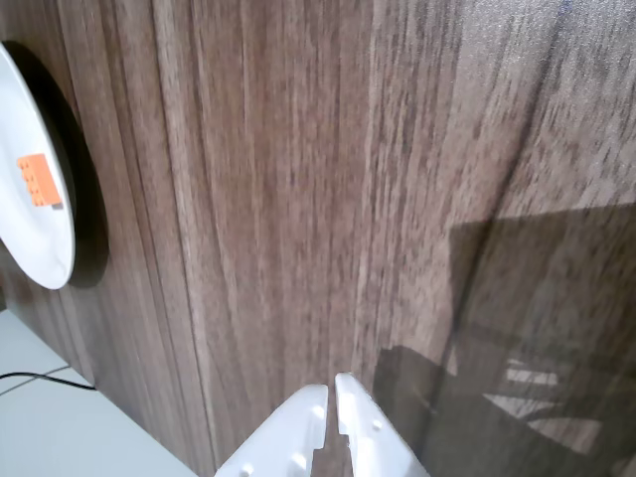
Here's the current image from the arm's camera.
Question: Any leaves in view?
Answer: No

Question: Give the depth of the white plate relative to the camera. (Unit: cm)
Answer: Approximately 28.8cm

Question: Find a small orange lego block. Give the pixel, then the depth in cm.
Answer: (39, 181), 24.0cm

